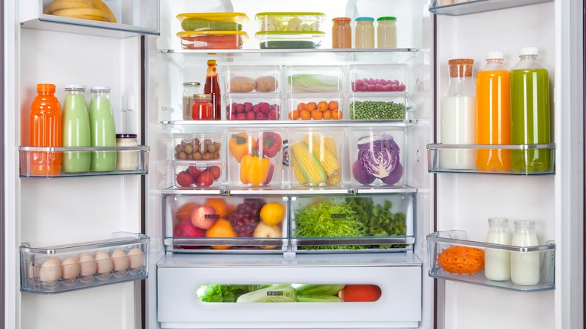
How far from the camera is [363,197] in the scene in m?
2.73

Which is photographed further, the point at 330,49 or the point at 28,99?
the point at 330,49

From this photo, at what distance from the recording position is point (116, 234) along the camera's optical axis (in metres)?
2.43

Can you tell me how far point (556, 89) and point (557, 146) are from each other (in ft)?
0.60

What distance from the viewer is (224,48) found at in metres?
2.69

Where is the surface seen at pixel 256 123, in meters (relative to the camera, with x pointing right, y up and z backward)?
(-0.16, 0.18, -2.65)

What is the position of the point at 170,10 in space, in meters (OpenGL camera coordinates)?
(-0.58, 0.73, -2.81)

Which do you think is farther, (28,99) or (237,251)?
(237,251)

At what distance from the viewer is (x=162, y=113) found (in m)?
2.71

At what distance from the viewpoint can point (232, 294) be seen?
2.70 metres

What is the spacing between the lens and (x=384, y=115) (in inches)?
107

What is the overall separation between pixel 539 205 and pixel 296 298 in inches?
43.7

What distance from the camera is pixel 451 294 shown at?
243 centimetres

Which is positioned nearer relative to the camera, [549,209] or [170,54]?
[549,209]

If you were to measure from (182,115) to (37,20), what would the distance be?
3.08 ft

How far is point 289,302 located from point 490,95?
4.05ft

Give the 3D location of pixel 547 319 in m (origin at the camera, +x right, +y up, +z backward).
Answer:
(0.92, -0.56, -2.14)

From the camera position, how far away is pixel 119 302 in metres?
2.45

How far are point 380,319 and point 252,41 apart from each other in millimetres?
1482

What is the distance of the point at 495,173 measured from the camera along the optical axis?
208cm

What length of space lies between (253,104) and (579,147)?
1.45 m
